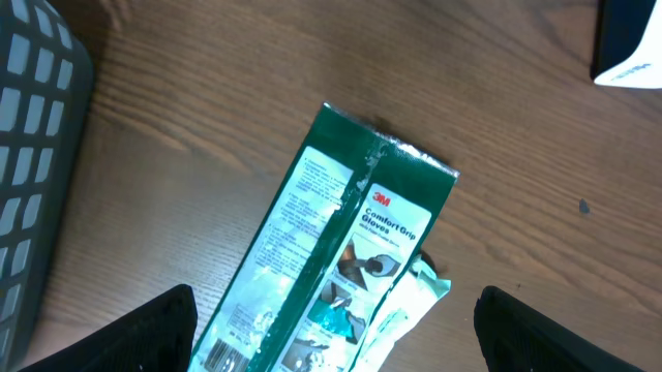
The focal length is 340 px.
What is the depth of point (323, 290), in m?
0.296
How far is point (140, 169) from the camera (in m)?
0.308
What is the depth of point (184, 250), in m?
0.314
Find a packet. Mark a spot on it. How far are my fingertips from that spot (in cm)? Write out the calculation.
Where the fingertips would meet: pixel (330, 305), depth: about 9.5 cm
Packet: pixel (362, 195), depth: about 29.8 cm
Ahead = object depth - fingertip depth = 29.8 - 9.5 = 20.3 cm
Right of the fingertips: about 2.7 cm
Down from the fingertips: about -2.6 cm
Distance = sqrt(ahead^2 + right^2 + down^2) = sqrt(20.3^2 + 2.7^2 + (-2.6)^2) = 20.6 cm
